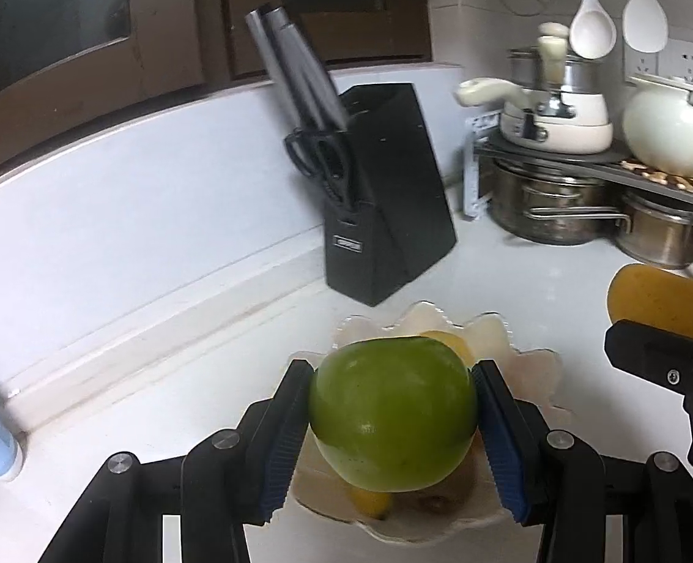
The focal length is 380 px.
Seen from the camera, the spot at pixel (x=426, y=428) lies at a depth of 88 millimetres.
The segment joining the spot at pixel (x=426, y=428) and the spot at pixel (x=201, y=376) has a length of 328 millimetres.
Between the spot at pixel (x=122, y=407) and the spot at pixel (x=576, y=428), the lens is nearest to the spot at pixel (x=576, y=428).
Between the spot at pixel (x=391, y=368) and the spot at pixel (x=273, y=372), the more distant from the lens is the spot at pixel (x=273, y=372).
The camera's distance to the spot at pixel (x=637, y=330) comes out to 101 millimetres.
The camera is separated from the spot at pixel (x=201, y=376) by 361 millimetres.
